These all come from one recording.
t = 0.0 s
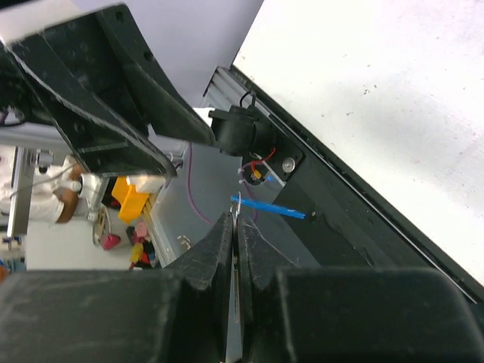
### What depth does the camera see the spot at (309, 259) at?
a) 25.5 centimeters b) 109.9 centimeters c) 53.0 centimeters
c)

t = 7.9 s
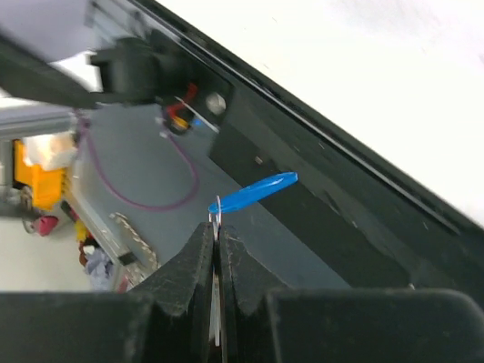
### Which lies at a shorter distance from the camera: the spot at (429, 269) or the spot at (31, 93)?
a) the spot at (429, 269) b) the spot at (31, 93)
b)

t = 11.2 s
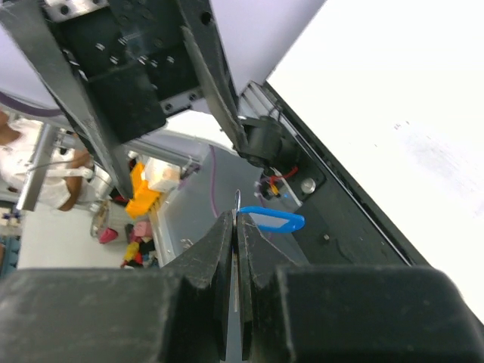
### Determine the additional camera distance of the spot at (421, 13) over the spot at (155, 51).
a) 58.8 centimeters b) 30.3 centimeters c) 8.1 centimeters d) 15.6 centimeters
b)

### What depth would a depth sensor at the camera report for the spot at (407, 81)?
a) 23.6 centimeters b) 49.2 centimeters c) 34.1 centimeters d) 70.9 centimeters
b)

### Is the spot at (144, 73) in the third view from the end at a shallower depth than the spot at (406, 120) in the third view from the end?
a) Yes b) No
a)

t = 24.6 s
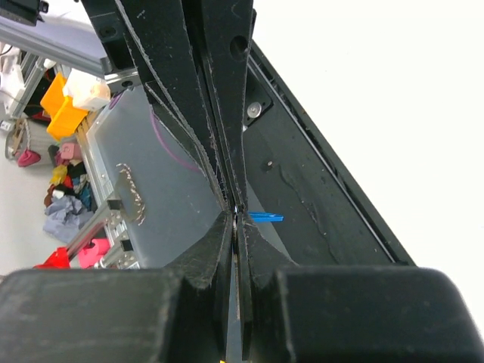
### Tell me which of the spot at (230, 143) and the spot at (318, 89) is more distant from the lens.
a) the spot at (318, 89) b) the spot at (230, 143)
a)

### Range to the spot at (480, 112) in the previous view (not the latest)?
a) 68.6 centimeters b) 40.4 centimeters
b)

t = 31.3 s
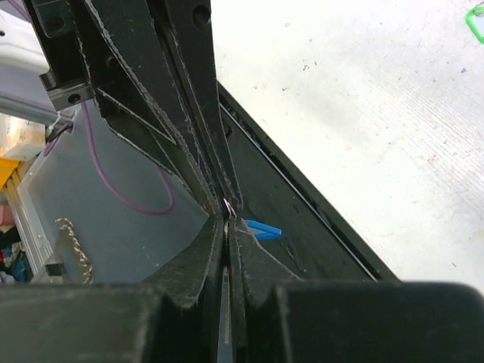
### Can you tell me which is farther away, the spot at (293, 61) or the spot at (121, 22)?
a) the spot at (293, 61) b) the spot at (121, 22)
a)

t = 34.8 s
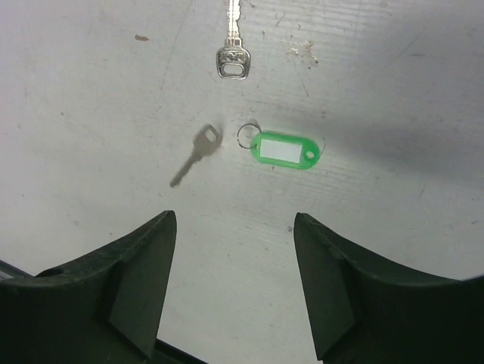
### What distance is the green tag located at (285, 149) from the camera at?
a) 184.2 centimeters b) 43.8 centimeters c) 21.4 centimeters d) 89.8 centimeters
c)

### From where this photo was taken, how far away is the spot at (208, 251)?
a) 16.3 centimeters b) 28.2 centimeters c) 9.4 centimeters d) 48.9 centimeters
b)

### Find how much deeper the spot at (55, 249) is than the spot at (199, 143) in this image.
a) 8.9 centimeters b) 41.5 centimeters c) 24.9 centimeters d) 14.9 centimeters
d)

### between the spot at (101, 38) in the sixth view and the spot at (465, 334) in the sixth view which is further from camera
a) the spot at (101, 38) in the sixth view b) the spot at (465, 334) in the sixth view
a)

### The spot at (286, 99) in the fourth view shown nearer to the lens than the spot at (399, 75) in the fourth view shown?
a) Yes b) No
b)

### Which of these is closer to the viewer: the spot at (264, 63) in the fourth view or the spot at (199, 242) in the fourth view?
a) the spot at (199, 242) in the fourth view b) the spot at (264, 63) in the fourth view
a)

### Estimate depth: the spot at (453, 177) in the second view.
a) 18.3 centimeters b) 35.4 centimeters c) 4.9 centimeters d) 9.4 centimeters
b)

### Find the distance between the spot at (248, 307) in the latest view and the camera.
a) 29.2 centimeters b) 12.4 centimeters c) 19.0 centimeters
a)

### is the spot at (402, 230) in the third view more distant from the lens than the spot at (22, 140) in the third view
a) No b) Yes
a)

